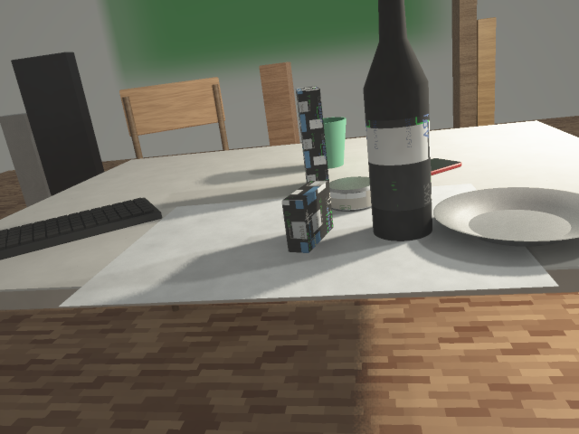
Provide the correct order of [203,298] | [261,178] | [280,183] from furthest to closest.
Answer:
1. [261,178]
2. [280,183]
3. [203,298]

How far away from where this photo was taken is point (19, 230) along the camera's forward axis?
78.1cm

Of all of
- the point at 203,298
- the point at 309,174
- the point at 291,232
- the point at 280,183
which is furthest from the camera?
the point at 280,183

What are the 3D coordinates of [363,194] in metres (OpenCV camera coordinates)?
(0.111, -0.033, 0.699)

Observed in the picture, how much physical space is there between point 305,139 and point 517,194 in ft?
1.135

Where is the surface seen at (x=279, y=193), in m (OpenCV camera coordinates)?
(-0.019, -0.045, 0.865)

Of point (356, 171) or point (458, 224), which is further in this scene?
point (356, 171)

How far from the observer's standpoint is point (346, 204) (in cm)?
70.5

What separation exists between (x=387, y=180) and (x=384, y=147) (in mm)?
40

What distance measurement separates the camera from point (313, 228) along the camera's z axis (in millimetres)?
588

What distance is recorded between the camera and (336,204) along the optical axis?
71.3cm

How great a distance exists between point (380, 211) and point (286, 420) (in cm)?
82.7

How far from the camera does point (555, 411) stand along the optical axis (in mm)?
1118

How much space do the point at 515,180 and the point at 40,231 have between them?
78.2cm

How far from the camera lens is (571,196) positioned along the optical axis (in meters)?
0.597

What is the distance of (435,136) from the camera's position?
120.5 cm

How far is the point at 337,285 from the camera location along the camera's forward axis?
0.488m

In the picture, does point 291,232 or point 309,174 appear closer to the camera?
point 291,232

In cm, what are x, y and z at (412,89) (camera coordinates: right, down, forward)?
(13.8, -14.3, 52.1)

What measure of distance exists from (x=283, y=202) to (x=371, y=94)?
0.163 metres

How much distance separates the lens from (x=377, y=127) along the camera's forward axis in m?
0.544

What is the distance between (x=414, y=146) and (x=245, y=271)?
9.72 inches
